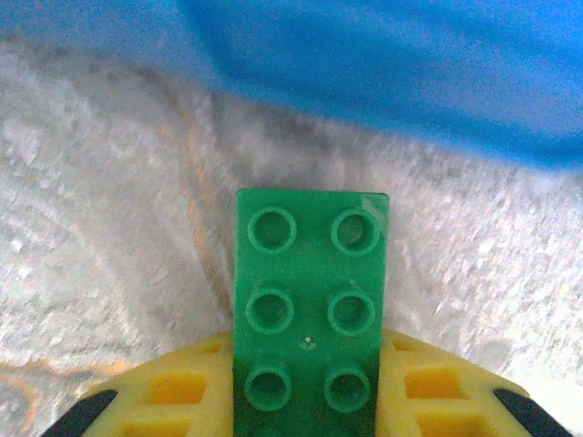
Which is farther from the spot the photo was taken from, point (501, 393) or point (168, 310)?
Point (168, 310).
From the camera, how far is the green brick at (310, 291)? Use inches. Roughly is fine. Write numbers in words.
Three inches.
What's the range from the camera to point (50, 63)? Use inches. Roughly is fine. Write numbers in words.
Three inches.
Point (517, 233) is less than 2.2 inches from camera, true? (Y/N)
N.
What's the depth to point (283, 410)? Use inches. Roughly is fine. Write numbers in words.
Three inches.
Point (88, 67) is how far from the camera? Use inches. Roughly is fine. Write numbers in words.
Three inches.
From the green brick at (310, 291), how far is point (50, 63)? Use inches. Roughly is fine. Write numbers in words.
Three inches.
